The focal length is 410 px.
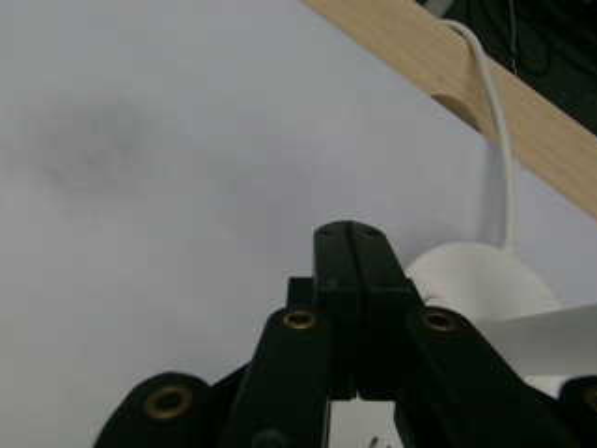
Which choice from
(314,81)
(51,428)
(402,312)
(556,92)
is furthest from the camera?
(556,92)

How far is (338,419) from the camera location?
0.158m

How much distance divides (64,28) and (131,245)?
130 millimetres

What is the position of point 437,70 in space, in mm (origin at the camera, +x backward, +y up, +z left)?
(-308, 118, -106)

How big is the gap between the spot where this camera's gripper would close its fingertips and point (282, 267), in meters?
0.096

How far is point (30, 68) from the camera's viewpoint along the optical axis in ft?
0.685

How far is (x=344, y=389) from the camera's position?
77 mm

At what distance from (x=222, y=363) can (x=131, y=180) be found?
9.9 centimetres

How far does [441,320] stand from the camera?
72 millimetres

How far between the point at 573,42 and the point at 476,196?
122.6 cm

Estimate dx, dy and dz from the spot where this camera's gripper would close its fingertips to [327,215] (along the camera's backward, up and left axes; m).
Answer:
(-0.109, 0.011, -0.006)

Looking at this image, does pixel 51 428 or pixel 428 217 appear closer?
pixel 51 428

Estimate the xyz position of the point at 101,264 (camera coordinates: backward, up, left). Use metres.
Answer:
(-0.185, -0.018, 0.089)

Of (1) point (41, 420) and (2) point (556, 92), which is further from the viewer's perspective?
(2) point (556, 92)

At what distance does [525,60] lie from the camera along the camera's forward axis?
42.42 inches

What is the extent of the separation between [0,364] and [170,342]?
65 mm

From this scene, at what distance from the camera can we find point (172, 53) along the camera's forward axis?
0.232m

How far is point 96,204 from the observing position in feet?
0.634

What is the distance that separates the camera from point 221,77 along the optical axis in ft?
0.769

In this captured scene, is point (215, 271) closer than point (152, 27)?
Yes

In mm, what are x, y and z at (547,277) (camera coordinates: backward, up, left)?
(-237, -31, -147)

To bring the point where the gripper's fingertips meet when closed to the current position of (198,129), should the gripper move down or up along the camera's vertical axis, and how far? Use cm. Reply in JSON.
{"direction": "up", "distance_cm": 5.7}

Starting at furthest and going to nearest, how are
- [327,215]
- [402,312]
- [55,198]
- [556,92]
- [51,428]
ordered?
[556,92], [327,215], [55,198], [51,428], [402,312]

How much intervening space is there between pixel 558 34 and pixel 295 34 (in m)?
1.226

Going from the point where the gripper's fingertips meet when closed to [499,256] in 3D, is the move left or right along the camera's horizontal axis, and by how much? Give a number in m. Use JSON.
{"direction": "right", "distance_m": 0.091}

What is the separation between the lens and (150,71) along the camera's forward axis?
0.225 m

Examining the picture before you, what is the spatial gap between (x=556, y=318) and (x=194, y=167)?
0.569 feet
